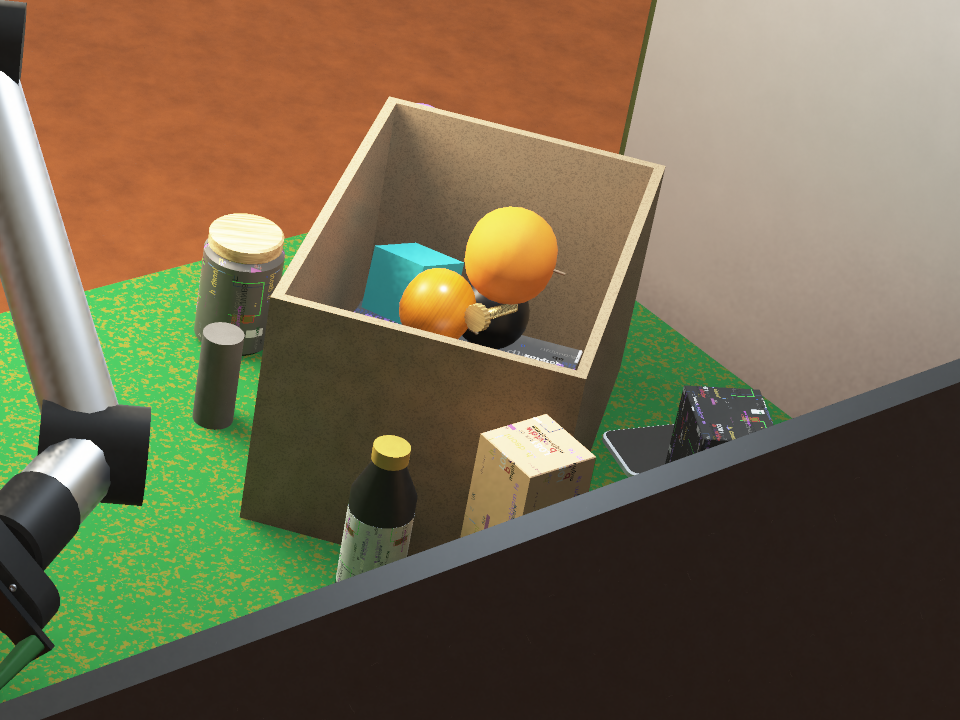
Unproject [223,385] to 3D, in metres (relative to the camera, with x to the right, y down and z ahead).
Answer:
(-0.222, 0.022, 2.382)

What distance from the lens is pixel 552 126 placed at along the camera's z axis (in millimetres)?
4421

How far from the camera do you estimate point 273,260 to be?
246.8 centimetres

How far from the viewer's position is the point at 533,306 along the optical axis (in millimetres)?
2573

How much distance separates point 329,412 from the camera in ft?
7.320

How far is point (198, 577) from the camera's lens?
222.9 cm

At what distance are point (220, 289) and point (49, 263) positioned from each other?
2.054ft

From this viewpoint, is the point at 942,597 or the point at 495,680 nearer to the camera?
the point at 495,680

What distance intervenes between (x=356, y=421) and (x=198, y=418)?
22.8 centimetres

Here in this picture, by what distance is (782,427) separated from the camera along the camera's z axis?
1702 millimetres

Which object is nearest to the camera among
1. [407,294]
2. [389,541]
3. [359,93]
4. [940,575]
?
[940,575]

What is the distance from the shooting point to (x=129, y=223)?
3.961 meters

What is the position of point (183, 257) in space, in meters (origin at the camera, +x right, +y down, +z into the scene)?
(-0.421, -0.146, 3.907)

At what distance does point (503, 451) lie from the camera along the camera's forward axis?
2094 millimetres

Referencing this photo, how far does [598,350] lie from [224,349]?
345 millimetres

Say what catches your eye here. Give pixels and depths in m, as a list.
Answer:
- bottle (379,510): 2.165 m
- cylinder (218,375): 2.375 m

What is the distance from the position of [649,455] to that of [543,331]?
0.188 m

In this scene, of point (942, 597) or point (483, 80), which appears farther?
point (483, 80)
